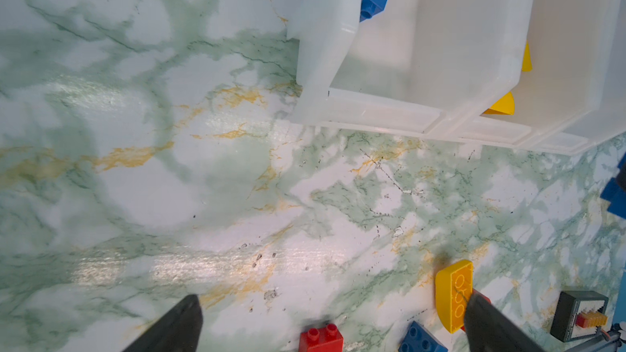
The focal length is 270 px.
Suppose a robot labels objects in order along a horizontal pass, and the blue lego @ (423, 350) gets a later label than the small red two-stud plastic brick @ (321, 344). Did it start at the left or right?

Left

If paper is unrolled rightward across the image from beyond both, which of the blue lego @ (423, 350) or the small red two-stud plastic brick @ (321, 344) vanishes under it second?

The blue lego

